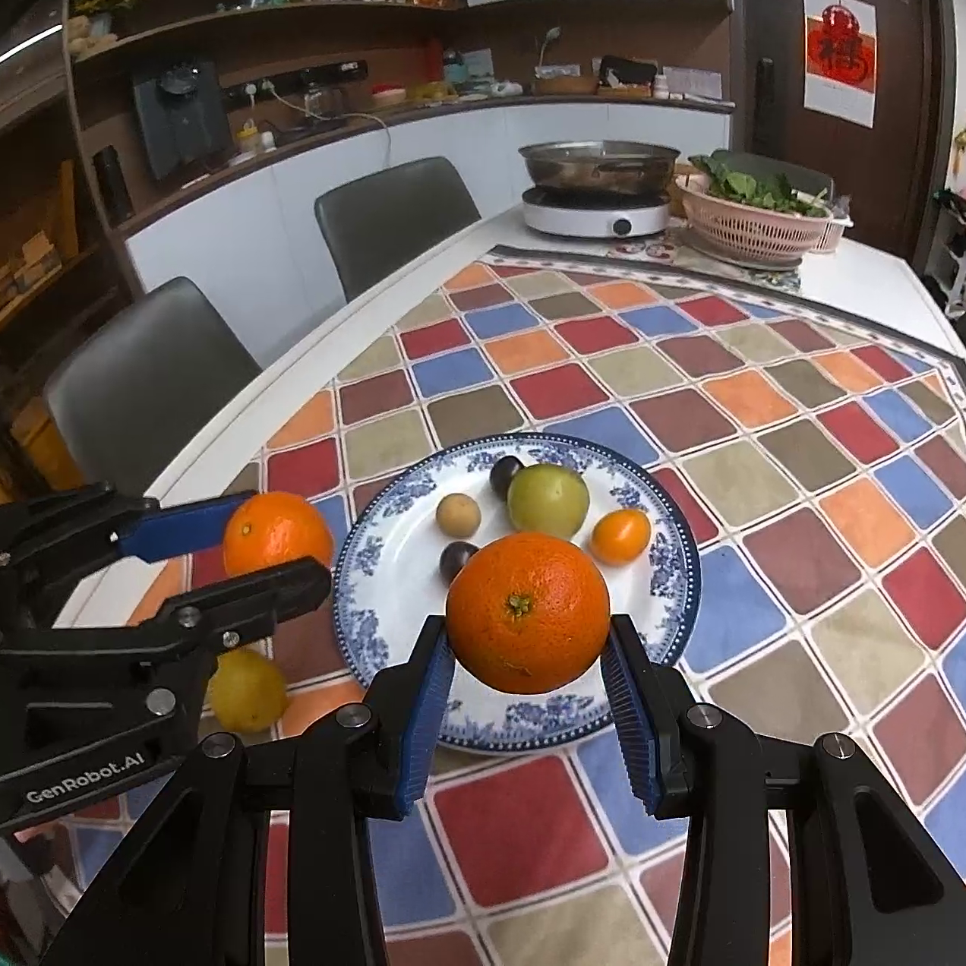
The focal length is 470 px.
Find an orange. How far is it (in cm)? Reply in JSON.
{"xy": [526, 610], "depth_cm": 10.2}
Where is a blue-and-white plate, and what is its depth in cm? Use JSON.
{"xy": [387, 573], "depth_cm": 27.9}
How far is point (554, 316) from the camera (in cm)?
48.2
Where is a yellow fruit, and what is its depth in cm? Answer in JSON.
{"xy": [247, 696], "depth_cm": 19.6}
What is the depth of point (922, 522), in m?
0.270
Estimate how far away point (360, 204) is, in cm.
69.7
